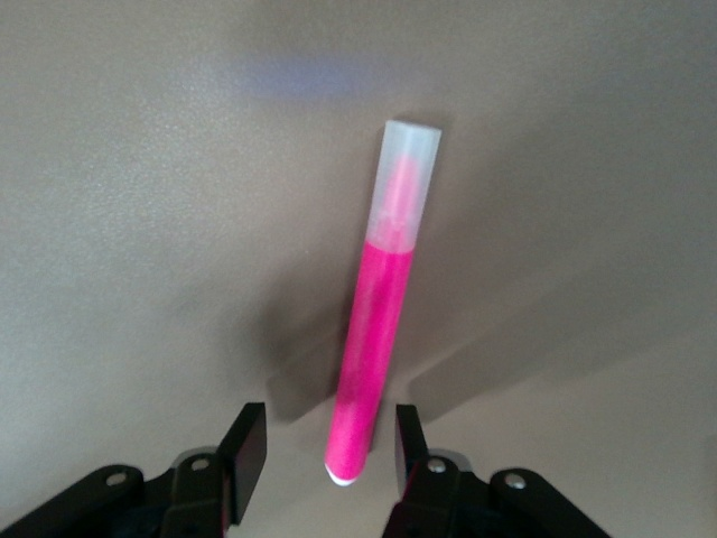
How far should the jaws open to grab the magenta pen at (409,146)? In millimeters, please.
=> 15 mm
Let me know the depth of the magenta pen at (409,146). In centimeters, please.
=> 12.2 cm
